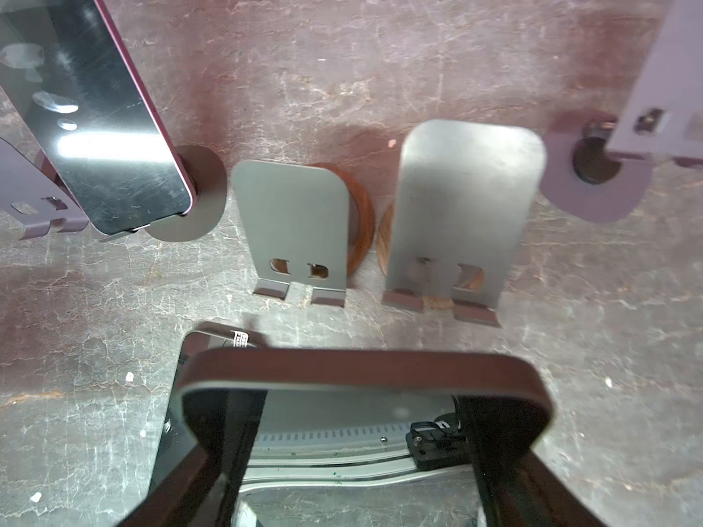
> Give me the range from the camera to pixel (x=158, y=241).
26.0 centimeters
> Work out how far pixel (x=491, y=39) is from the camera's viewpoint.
24.7 centimeters
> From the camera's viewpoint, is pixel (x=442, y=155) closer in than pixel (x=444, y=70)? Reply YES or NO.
YES
